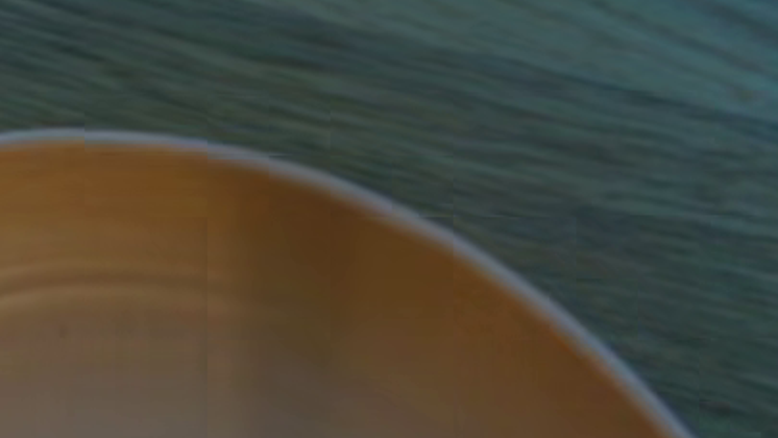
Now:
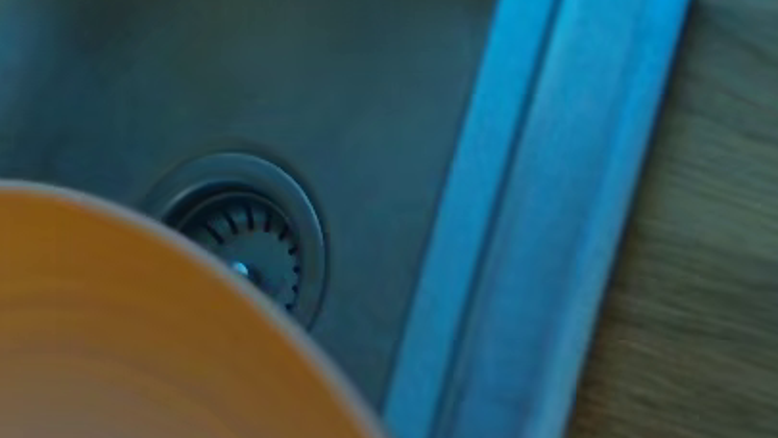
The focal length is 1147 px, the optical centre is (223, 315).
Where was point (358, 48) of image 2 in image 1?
out of view
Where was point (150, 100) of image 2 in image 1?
out of view
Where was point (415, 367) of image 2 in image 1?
out of view
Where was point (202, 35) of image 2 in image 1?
out of view
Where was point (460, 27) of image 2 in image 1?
out of view
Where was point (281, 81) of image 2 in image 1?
out of view
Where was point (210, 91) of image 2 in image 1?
out of view
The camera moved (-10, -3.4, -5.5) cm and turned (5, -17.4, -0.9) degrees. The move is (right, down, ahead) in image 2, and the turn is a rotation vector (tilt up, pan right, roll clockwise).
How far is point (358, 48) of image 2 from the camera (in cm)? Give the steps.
Same point in image 1: out of view, so can't triangulate
Estimated depth: about 50.8 cm
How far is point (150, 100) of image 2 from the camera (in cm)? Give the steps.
Same point in image 1: out of view, so can't triangulate
Estimated depth: about 56.4 cm
